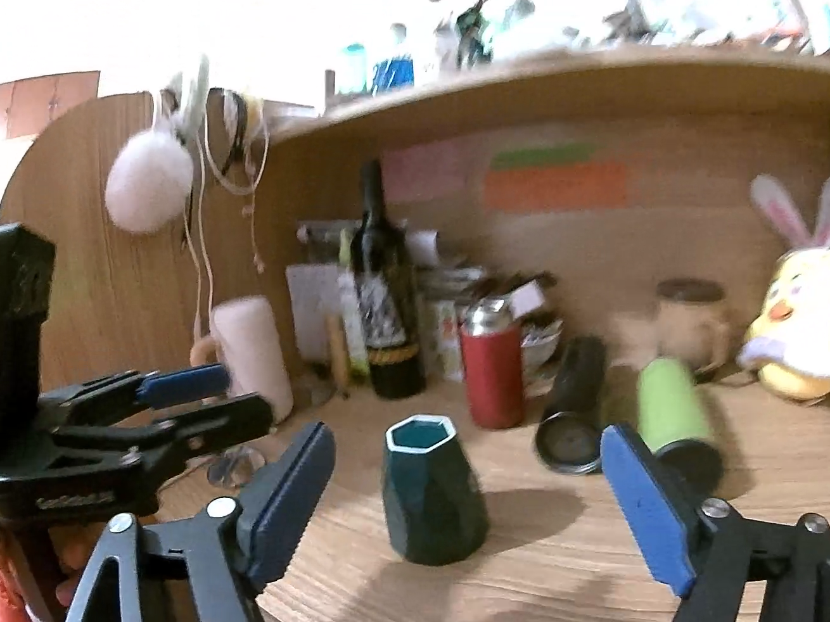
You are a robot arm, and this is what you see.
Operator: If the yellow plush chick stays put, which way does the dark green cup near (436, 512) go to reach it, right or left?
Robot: right
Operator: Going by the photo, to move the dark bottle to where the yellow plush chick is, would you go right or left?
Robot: right
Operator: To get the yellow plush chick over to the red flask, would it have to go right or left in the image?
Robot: left
